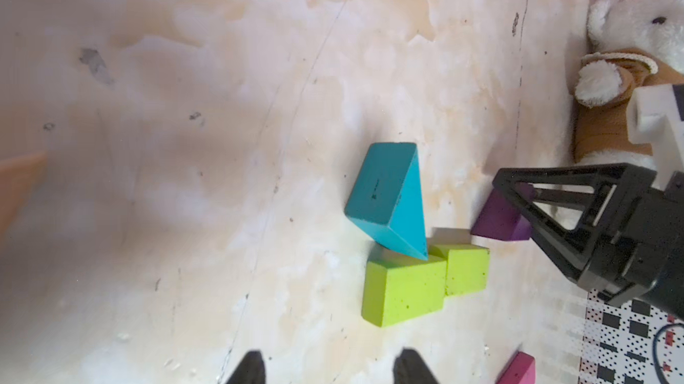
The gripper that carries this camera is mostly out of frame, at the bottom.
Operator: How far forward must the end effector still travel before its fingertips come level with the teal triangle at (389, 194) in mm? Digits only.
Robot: 78
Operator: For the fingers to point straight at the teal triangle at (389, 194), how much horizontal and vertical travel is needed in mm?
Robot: 29 to the right, then 7 up
